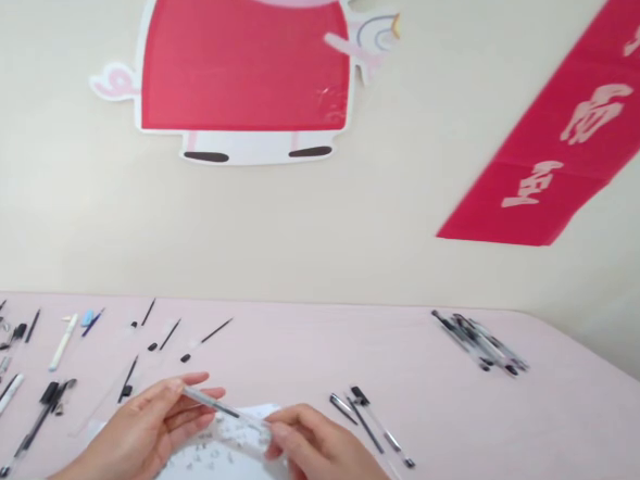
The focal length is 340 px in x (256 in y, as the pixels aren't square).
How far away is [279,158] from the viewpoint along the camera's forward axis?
0.443 m

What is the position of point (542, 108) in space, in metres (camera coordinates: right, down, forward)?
(0.258, -0.212, 0.538)

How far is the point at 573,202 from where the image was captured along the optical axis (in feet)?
2.196

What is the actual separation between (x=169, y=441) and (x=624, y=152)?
766 mm

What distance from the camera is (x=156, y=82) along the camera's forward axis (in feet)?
1.123

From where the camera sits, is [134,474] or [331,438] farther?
[331,438]

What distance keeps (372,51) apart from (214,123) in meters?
0.188

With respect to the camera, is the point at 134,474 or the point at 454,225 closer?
the point at 134,474

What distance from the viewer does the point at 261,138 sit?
1.371 ft

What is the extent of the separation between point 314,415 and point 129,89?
474mm

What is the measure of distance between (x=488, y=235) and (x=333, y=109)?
1.292 ft

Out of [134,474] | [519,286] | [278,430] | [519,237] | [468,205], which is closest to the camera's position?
[134,474]

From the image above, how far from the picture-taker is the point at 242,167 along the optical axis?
0.446 meters

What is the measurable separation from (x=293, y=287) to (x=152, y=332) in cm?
26.1

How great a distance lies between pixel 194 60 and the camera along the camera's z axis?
1.119 ft

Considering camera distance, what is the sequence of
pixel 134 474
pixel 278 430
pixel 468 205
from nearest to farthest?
pixel 134 474 → pixel 278 430 → pixel 468 205

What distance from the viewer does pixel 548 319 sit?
2.750 ft

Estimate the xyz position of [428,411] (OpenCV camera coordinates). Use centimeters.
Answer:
(12.6, 28.3, 45.2)

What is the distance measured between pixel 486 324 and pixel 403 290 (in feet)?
0.560

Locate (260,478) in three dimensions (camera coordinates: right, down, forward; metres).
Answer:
(-0.055, 0.302, 0.299)

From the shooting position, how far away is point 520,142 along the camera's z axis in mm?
561

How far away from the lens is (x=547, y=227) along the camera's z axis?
2.270ft

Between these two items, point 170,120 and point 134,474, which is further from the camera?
point 170,120
